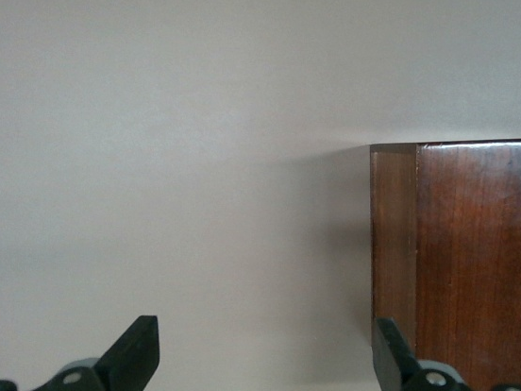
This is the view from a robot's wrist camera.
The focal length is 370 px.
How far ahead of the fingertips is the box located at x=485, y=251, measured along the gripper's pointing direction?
Still 22.1 cm.
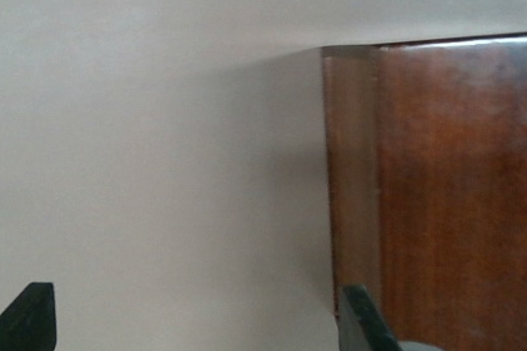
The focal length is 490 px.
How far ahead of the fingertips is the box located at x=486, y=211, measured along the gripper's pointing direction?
Still 21.6 cm.
